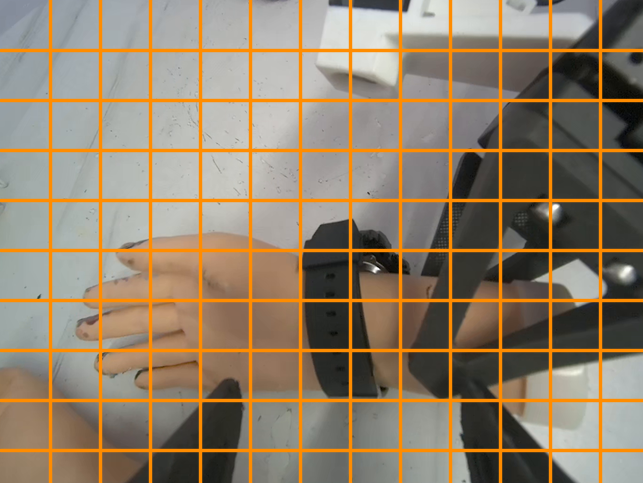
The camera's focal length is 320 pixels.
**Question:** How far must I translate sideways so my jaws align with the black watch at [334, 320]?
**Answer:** Looks like 0.8 centimetres left.

